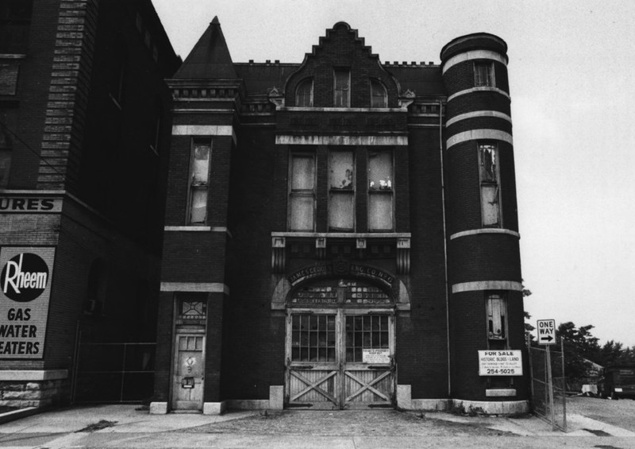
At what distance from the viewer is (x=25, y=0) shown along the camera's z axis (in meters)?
18.7

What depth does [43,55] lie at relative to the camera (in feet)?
59.7

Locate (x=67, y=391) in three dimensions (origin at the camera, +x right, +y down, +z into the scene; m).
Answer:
(-7.67, 5.11, 17.44)

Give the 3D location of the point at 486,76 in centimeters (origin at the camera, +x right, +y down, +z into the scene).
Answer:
(549, -478, 1844)

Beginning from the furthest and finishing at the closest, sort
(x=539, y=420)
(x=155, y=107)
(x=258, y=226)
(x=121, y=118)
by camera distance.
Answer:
(x=155, y=107)
(x=121, y=118)
(x=258, y=226)
(x=539, y=420)

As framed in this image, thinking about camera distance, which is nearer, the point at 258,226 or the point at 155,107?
the point at 258,226

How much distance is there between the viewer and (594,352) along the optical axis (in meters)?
58.9

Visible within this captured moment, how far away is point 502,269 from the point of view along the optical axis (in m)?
16.9

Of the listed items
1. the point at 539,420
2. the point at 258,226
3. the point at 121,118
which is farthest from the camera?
the point at 121,118

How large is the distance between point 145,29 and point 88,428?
17.7m

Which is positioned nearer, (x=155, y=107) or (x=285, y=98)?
(x=285, y=98)

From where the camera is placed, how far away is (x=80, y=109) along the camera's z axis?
1811 cm

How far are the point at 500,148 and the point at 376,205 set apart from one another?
4258 mm

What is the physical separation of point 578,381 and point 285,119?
33390 mm

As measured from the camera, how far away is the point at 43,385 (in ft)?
52.6

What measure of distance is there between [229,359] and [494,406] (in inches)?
307

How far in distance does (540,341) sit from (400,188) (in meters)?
6.44

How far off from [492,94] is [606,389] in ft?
65.0

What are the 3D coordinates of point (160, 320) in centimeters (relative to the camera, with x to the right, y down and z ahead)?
(-456, 279, 1656)

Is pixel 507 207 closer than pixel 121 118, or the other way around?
pixel 507 207

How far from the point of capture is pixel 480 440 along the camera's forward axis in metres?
12.5

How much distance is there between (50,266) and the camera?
54.9 feet

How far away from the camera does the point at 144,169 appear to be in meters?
24.5
